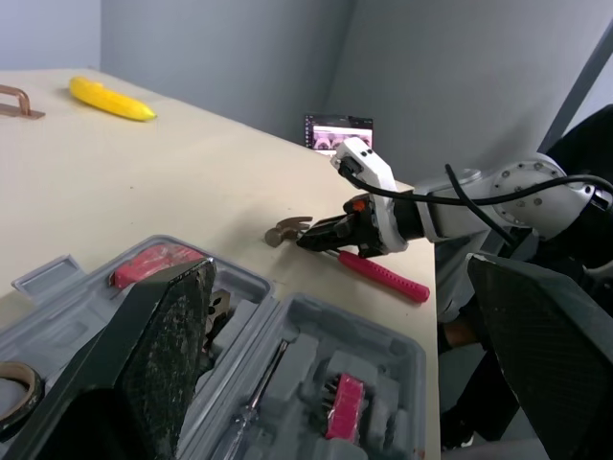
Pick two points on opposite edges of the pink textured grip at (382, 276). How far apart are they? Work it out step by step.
Physical size ≈ 9.8 cm
Edge pixels: (339, 256), (428, 297)
Apparent size = sqrt((428 - 339)^2 + (297 - 256)^2) = 98 px
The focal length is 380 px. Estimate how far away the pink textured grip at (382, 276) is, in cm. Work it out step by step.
Depth = focal length * physical size / apparent size = 380 * 9.8 / 98 = 38.0 cm
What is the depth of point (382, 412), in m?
0.233
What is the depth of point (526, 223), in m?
0.307
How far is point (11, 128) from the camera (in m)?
0.457
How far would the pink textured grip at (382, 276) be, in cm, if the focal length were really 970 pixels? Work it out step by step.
Depth = focal length * physical size / apparent size = 970 * 9.8 / 98 = 97.0 cm
